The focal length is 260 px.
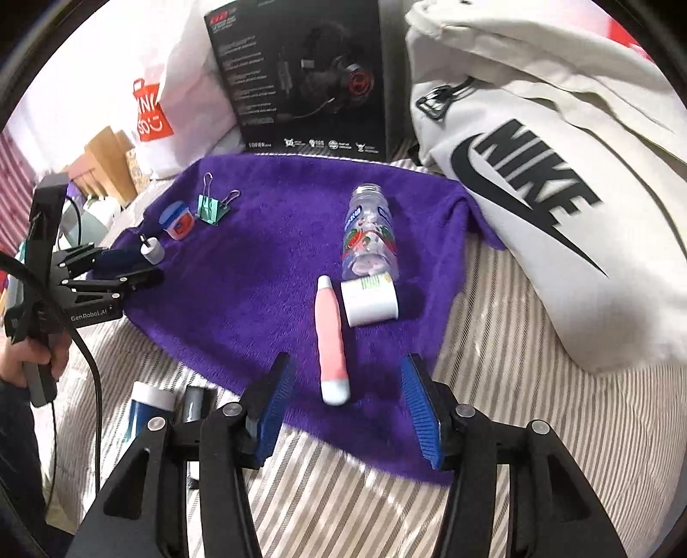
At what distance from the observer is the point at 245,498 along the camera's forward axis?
0.152 feet

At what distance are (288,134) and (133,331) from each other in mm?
290

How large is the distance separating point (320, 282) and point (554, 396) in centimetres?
18.9

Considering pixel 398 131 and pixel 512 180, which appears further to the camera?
pixel 398 131

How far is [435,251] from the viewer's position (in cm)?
19.4

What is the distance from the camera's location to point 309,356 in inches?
6.61

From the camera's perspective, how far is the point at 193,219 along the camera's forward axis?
0.830ft

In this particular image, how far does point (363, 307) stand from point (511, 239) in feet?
0.388

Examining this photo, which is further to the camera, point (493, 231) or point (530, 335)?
point (493, 231)

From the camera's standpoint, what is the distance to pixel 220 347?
0.580ft

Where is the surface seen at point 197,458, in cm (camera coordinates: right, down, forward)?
(-4.9, 5.4, 6.3)

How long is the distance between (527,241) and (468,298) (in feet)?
0.201

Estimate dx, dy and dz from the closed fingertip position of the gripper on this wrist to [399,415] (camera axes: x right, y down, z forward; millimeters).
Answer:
(28, 35, 11)

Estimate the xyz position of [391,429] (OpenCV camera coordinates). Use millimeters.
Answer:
(24, 78, 135)

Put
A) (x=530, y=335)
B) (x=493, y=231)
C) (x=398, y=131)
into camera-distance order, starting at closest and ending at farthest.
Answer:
1. (x=530, y=335)
2. (x=493, y=231)
3. (x=398, y=131)

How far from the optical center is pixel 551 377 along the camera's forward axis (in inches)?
5.53

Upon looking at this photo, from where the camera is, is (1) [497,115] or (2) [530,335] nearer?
(1) [497,115]

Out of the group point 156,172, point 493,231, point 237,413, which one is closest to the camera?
point 237,413

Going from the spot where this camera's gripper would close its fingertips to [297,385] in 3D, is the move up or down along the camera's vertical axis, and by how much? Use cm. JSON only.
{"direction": "down", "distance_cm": 2.2}

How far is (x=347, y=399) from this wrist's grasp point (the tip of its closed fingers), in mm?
29

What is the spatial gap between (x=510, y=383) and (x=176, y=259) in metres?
0.315

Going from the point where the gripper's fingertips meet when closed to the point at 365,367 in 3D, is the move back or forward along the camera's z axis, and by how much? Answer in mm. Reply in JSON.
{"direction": "forward", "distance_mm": 31}

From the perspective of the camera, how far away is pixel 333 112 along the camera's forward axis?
24.1 cm

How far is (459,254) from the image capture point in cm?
16.0

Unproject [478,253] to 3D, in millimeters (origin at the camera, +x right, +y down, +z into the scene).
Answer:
(108, -33, 201)

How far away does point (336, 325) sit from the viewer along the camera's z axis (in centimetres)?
16.5

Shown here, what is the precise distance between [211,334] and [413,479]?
17.4cm
